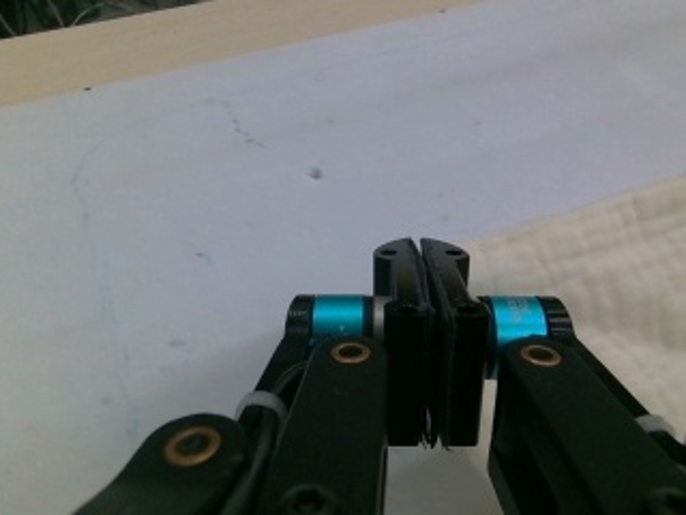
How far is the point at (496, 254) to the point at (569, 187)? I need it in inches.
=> 2.1 inches
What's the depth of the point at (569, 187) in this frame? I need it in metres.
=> 0.199 metres
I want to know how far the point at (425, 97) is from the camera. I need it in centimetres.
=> 23.0 centimetres
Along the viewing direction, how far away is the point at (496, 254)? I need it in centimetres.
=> 17.9 centimetres
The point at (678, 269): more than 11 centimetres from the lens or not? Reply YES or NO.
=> YES
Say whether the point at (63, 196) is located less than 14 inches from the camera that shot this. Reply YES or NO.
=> YES
